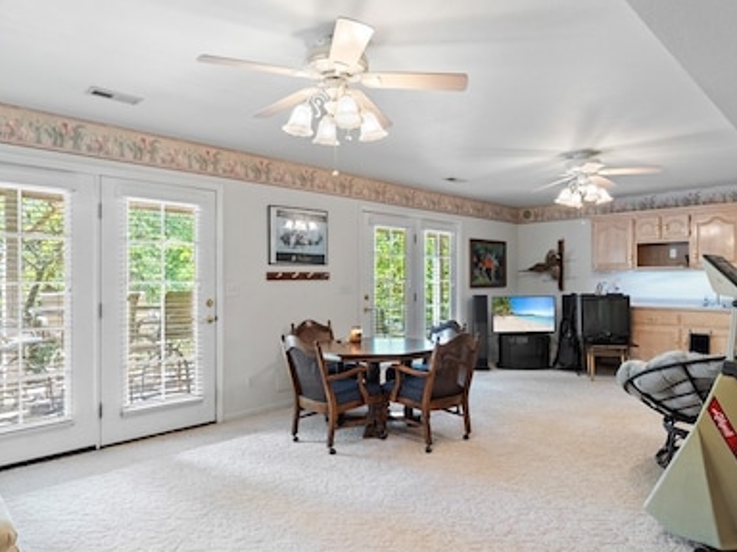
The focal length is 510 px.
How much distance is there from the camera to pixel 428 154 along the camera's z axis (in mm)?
4581

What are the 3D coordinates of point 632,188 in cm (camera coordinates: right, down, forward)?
(324, -107, 612)

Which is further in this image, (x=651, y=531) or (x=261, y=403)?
(x=261, y=403)

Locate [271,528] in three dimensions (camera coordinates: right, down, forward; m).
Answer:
(-0.48, 1.26, 2.51)

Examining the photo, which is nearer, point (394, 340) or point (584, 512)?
point (584, 512)

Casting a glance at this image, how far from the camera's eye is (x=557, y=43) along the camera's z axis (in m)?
2.37

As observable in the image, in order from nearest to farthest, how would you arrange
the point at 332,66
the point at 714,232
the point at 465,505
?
the point at 332,66 → the point at 465,505 → the point at 714,232

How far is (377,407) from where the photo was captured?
398cm

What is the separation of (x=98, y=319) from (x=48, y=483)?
1143 millimetres

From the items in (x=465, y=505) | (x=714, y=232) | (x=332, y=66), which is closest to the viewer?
(x=332, y=66)

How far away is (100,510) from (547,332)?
5816 mm

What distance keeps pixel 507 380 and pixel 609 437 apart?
7.83 ft

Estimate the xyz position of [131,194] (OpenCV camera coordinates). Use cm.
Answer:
(-181, -62, 392)

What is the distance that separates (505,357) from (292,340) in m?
4.19

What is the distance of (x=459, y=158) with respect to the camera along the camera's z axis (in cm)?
472

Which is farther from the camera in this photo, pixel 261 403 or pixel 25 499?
pixel 261 403

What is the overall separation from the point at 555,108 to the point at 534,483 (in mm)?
2385

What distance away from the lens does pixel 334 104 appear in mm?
2382

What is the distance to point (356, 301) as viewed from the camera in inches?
221

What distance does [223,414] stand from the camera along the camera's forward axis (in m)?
4.44

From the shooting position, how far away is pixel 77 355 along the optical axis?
12.0 feet

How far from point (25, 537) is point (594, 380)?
5778 millimetres

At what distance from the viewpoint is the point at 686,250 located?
21.0 feet
